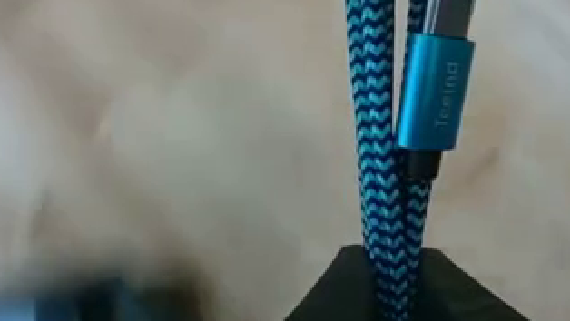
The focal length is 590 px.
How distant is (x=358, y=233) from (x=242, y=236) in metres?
0.053

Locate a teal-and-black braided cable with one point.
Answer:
[383, 57]

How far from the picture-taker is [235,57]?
257 mm

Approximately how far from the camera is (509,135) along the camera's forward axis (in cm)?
20.9

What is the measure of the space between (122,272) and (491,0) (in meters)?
0.203

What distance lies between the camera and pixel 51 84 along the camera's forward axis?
302 millimetres

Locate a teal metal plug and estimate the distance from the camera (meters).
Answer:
(438, 86), 0.085 meters

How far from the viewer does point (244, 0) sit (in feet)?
0.838

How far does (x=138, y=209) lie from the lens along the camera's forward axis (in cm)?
28.0

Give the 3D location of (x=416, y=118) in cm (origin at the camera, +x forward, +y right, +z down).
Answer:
(8.7, 2.0, -0.6)

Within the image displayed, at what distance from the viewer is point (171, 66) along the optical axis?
272 millimetres

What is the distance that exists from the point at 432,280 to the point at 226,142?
181 mm

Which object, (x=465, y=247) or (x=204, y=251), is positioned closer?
(x=465, y=247)

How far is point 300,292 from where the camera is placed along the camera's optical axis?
24.5 centimetres

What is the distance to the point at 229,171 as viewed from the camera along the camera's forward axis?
25.9 centimetres

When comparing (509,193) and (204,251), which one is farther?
(204,251)

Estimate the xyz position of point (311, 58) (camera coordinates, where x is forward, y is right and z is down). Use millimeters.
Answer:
(242, 11, -42)
